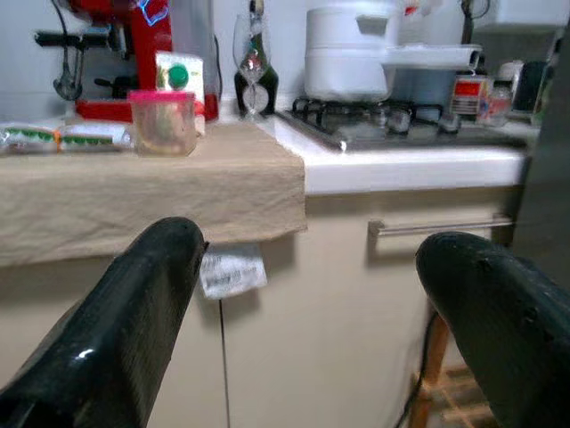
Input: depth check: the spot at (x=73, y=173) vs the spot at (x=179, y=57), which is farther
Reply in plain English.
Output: The spot at (x=179, y=57) lies farther out.
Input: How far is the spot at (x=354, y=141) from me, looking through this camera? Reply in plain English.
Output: The depth is 0.458 m.
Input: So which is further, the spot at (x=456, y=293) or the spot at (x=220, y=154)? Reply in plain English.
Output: the spot at (x=220, y=154)
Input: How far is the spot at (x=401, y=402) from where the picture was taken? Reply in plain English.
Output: Roughly 0.592 m.
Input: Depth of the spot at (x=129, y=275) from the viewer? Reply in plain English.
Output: Roughly 0.068 m from the viewpoint.
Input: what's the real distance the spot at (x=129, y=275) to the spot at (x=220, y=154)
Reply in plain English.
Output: Close to 0.350 m.
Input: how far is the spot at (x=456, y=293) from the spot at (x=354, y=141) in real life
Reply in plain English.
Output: Looks like 0.391 m.
